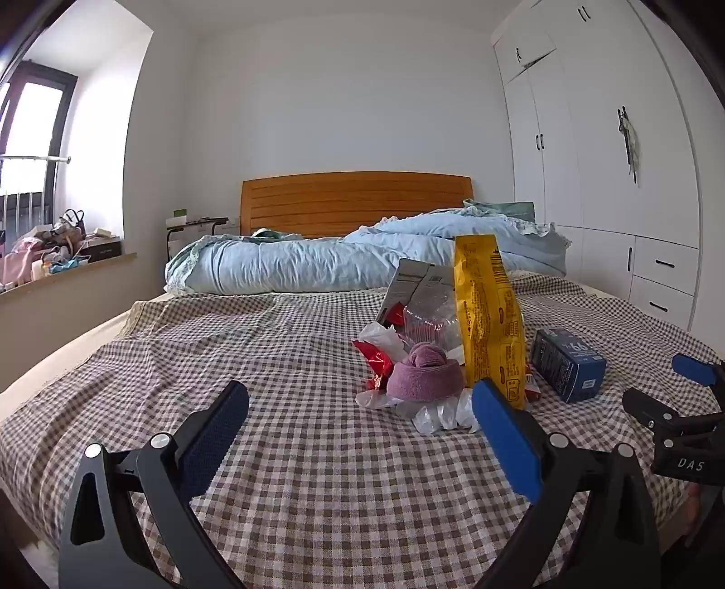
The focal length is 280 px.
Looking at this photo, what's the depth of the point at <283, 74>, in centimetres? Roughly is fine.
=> 164
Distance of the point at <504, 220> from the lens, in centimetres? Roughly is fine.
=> 83
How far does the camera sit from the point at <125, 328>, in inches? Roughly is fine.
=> 20
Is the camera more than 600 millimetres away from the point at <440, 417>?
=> no
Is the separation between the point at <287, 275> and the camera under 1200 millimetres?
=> yes
